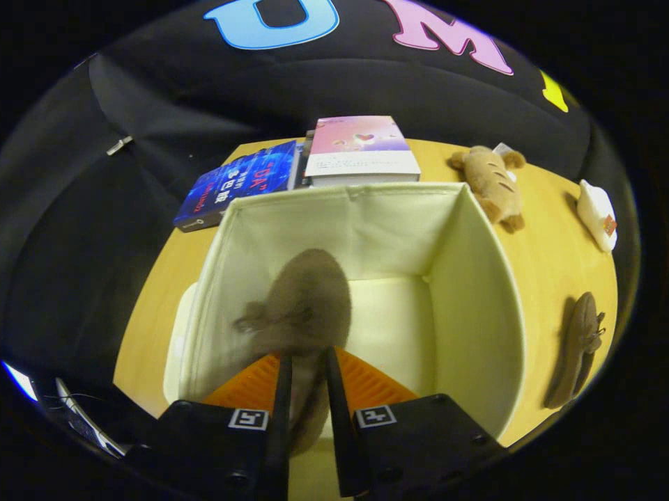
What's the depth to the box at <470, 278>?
15.7 centimetres.
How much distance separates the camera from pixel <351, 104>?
50.0 centimetres.
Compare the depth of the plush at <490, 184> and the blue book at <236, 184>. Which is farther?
The blue book.
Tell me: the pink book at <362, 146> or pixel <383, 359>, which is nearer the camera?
Pixel <383, 359>.
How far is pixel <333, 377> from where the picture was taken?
9.9 centimetres.
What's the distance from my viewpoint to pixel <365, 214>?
18.6 centimetres.
